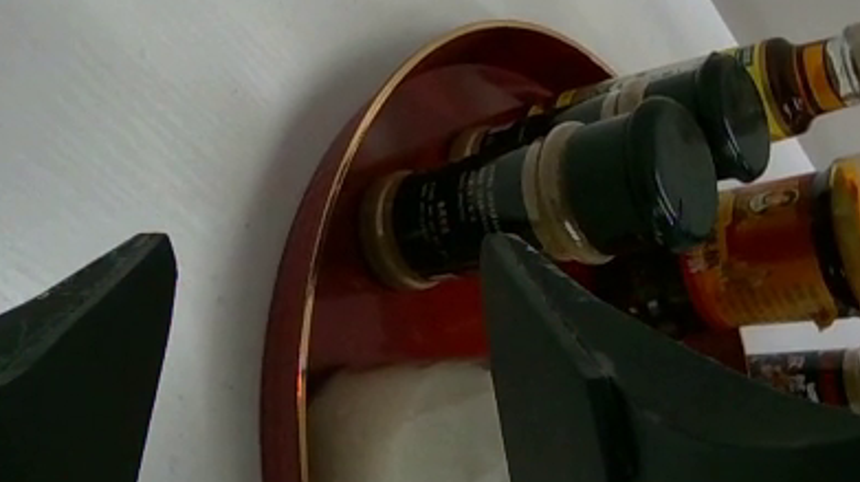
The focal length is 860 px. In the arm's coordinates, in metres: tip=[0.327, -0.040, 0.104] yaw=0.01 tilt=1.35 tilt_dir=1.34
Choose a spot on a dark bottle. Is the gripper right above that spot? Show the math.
Dark bottle: pixel (599, 190)
Where the gripper would land: (61, 318)
Gap right in the image ≈ 0.093 m
Gap up in the image ≈ 0.033 m
Image right, in the arm's axes = (cos(yaw), sin(yaw)) = (cos(0.01), sin(0.01)) = (1.000, 0.010)
Image up, in the arm's axes = (-sin(yaw), cos(yaw)) = (-0.010, 1.000)
Move = gap right × image right + gap up × image up = 0.093 × (1.000, 0.010) + 0.033 × (-0.010, 1.000) = (0.093, 0.034) m
New position = tip + move = (0.327, -0.040) + (0.093, 0.034) = (0.420, -0.006) m
Distance to move = √(0.093² + 0.034²) = 0.099 m
Lined up (within 0.02 m)? 0.099 ≥ 0.02, so no
